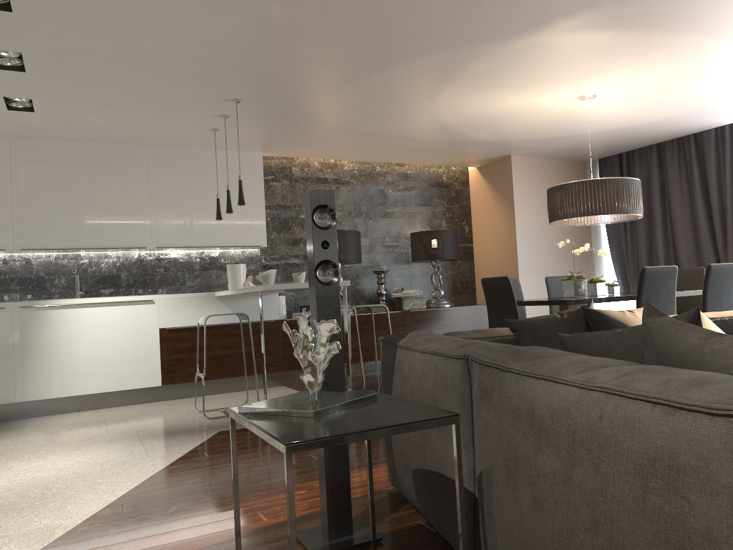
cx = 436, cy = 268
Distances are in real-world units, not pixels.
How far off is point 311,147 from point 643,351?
18.7 ft

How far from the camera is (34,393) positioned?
5382mm

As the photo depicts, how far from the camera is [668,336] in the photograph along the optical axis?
150 centimetres

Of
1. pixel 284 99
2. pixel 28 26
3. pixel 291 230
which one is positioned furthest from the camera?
pixel 291 230

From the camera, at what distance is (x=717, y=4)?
12.4 feet

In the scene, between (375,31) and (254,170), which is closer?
(375,31)

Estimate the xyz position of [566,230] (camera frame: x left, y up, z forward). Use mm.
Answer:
(-1699, 490, 8178)

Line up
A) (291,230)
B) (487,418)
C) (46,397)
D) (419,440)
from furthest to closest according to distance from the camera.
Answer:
1. (291,230)
2. (46,397)
3. (419,440)
4. (487,418)

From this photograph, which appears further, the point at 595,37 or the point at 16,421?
the point at 16,421

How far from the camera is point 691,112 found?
6223mm

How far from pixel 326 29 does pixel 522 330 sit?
2.27m

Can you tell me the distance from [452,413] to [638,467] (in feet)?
1.92

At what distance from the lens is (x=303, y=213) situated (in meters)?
7.38

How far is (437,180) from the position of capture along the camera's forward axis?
8.31 m

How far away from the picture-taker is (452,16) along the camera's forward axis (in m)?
3.73

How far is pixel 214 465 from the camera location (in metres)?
3.45

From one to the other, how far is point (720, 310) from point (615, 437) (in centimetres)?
408

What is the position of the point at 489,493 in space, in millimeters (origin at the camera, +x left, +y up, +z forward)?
(-141, -595, 1670)

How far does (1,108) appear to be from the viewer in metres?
4.91

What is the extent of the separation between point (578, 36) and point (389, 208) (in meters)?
4.15

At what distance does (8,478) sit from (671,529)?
367 cm

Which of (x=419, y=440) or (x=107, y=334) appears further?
(x=107, y=334)

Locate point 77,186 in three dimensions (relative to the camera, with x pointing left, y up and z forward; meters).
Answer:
(3.38, 0.78, 5.95)
